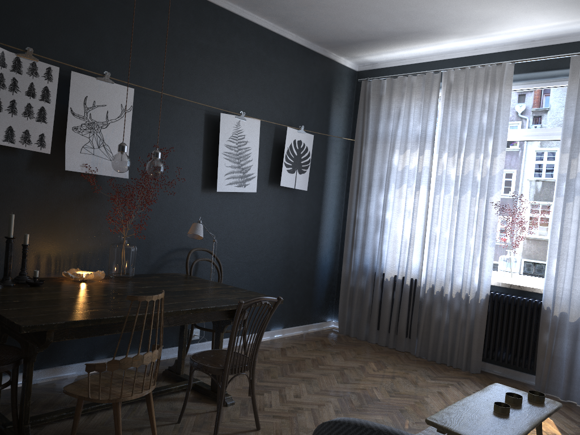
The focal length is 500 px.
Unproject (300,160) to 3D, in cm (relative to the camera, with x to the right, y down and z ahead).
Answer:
(10, -65, 497)

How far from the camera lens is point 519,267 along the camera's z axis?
14.8 ft

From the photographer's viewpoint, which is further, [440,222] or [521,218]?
[440,222]

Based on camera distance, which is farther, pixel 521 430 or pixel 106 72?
pixel 106 72

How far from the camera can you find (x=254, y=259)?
15.7 feet

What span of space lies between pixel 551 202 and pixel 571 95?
37.4 inches

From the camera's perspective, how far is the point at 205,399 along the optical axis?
3338 mm

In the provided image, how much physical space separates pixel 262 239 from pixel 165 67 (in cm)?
180

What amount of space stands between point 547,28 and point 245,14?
8.33ft

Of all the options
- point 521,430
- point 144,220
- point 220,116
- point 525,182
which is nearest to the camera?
point 521,430

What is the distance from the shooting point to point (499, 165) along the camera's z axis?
4.44m

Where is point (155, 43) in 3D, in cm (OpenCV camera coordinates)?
(-102, -137, 379)

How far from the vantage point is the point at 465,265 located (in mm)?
4563

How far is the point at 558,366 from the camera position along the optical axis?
4.07 m

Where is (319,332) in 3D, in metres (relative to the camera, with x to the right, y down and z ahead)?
(0.32, 1.17, 5.48)

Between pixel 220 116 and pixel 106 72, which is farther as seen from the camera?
pixel 220 116

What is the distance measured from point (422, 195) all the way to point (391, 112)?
951 mm

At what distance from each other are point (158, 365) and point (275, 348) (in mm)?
2283

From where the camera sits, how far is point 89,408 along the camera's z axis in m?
2.90

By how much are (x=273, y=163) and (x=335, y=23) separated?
1.38 metres

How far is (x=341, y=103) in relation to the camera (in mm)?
5556

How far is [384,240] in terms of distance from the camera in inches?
206

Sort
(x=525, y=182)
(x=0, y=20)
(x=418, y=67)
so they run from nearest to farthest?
(x=0, y=20) → (x=525, y=182) → (x=418, y=67)
